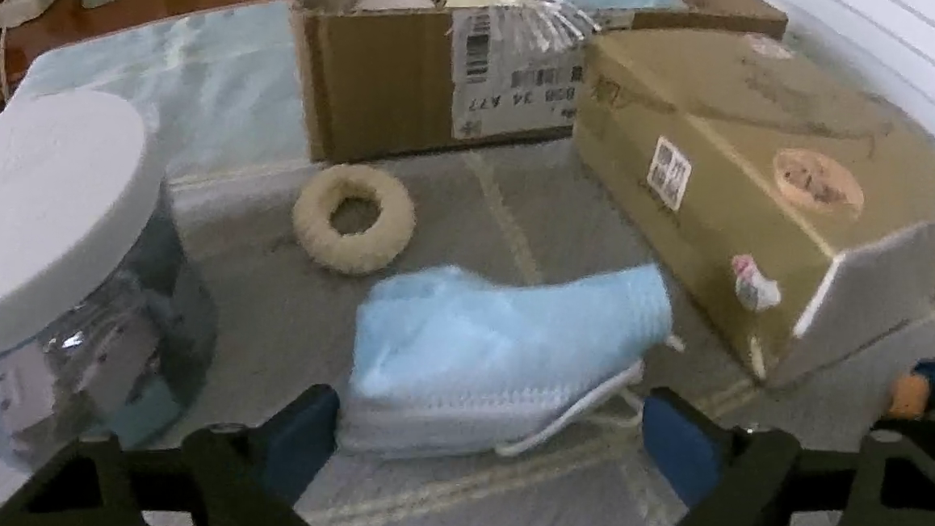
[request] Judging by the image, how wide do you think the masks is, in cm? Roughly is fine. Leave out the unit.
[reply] 4
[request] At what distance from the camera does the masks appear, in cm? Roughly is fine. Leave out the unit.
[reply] 14
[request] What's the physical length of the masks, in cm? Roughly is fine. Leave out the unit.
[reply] 7
